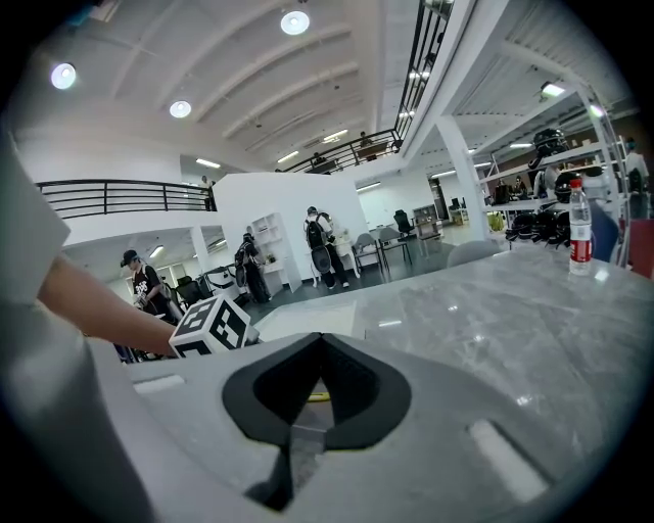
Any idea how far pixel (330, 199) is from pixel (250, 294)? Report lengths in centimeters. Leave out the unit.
275.0
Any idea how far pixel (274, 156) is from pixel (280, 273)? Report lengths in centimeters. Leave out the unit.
536.9
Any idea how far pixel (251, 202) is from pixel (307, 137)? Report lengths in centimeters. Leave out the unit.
425.3
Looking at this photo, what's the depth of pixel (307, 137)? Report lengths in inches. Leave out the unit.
215.6
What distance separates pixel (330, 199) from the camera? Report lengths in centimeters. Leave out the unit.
317.1
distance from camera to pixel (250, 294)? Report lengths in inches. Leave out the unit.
127.7
